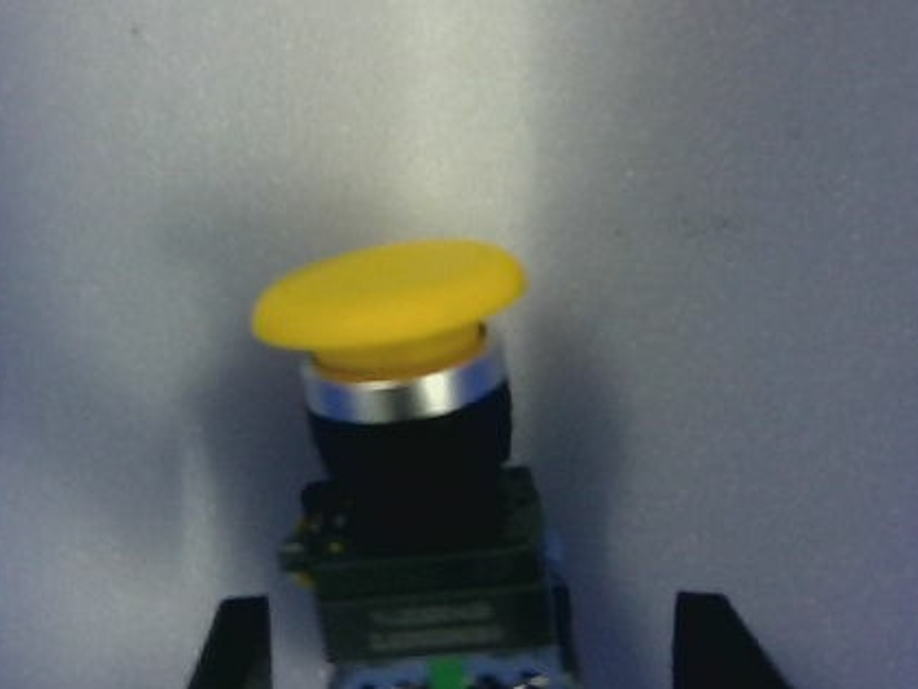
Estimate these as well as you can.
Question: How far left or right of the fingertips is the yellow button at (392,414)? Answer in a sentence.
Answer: The arm's lateral step to align the jaws with the yellow button at (392,414) is 1.2 cm left.

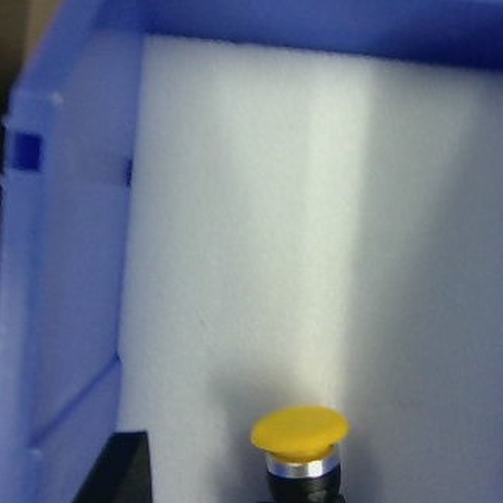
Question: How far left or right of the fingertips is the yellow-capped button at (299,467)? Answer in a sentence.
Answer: The arm's lateral step to align the jaws with the yellow-capped button at (299,467) is 1.8 cm left.

